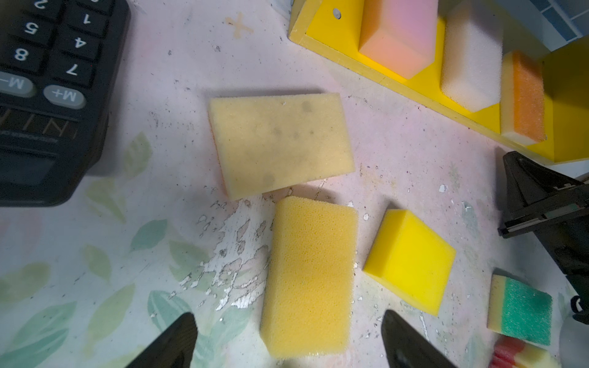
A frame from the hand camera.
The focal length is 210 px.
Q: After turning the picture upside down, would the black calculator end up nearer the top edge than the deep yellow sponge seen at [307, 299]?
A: no
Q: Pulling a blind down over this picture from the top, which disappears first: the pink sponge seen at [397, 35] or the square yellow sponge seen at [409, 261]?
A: the pink sponge
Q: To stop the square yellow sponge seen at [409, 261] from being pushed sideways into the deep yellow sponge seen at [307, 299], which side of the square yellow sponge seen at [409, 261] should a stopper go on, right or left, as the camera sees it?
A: left
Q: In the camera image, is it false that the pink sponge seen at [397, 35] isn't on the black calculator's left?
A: no
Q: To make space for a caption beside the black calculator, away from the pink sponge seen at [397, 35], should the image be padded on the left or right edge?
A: left
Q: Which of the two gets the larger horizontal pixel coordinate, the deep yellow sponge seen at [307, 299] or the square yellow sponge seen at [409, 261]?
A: the square yellow sponge
